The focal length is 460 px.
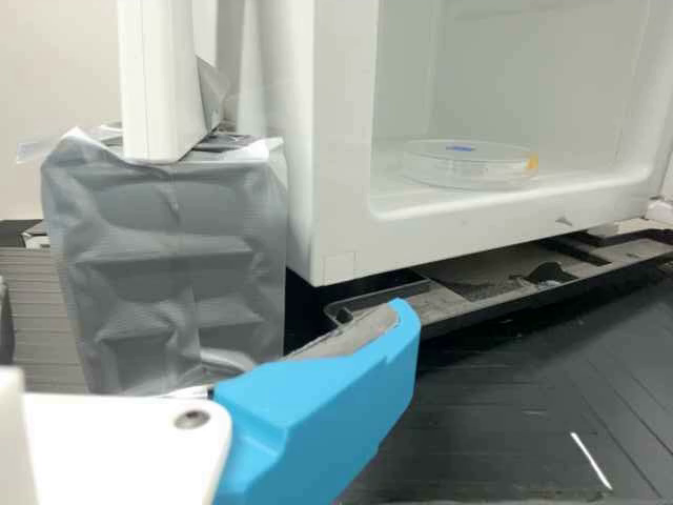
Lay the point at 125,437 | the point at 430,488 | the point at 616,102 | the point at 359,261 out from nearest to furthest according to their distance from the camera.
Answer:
the point at 125,437
the point at 430,488
the point at 359,261
the point at 616,102

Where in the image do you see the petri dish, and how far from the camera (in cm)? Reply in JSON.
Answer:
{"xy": [467, 168], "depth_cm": 30.1}

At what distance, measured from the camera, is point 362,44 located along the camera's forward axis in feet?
0.697

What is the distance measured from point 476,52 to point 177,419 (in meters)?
0.520

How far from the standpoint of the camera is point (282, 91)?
232mm

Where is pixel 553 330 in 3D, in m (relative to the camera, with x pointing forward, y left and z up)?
(0.293, -0.135, -0.050)

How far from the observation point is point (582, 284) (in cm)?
32.1

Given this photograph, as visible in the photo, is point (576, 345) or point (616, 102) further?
point (616, 102)

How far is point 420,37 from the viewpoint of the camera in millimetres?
518

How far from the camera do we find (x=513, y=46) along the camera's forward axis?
46.0 cm

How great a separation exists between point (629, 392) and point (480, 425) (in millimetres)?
87

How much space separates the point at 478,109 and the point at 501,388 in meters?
0.357

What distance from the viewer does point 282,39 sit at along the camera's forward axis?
22.4 centimetres

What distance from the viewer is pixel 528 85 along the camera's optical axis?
453 mm

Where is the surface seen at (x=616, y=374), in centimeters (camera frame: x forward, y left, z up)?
(25.3, -15.0, -6.7)

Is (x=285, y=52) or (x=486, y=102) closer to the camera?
(x=285, y=52)

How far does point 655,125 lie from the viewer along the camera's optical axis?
0.360 metres

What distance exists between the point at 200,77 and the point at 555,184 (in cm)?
24.4
